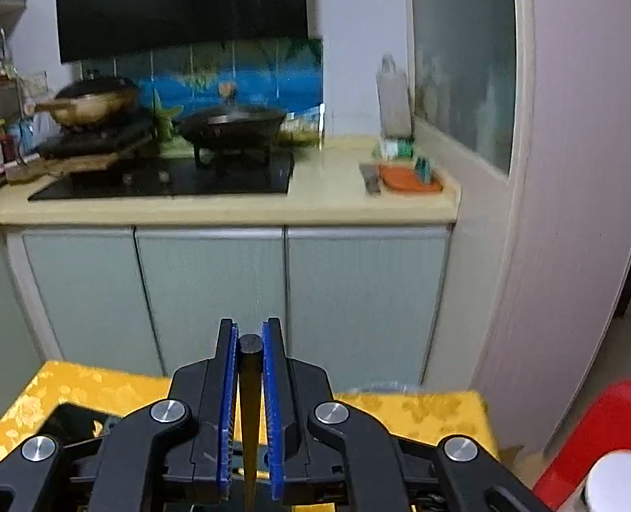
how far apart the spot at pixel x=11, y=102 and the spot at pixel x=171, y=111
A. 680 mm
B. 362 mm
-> A
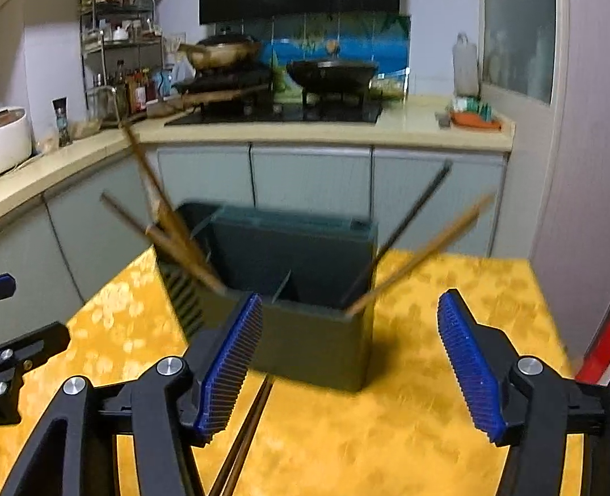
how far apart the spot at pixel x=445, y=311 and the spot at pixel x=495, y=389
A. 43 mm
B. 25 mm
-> A
